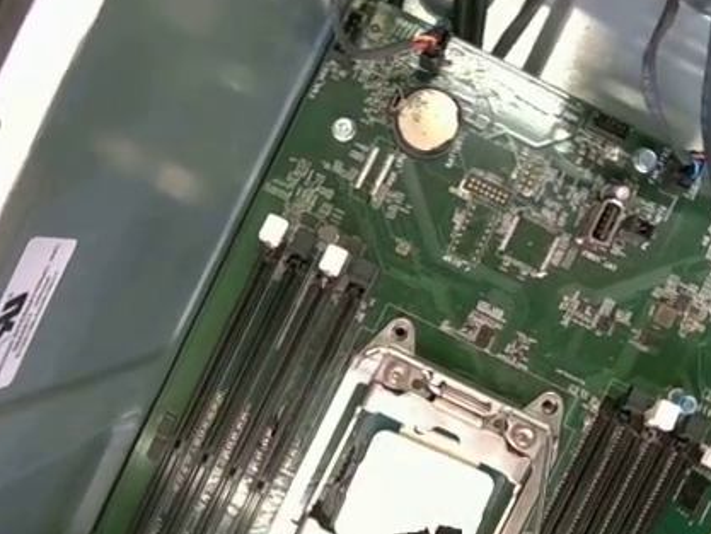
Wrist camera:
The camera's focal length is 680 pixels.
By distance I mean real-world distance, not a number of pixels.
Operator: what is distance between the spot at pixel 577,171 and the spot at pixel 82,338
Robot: About 6.3 inches apart.
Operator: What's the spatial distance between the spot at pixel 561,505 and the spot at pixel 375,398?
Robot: About 2.8 inches.
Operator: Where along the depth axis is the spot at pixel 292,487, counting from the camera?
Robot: I'd estimate 8.8 inches.
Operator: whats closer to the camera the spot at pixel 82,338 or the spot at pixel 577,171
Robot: The spot at pixel 82,338 is nearer the lens.
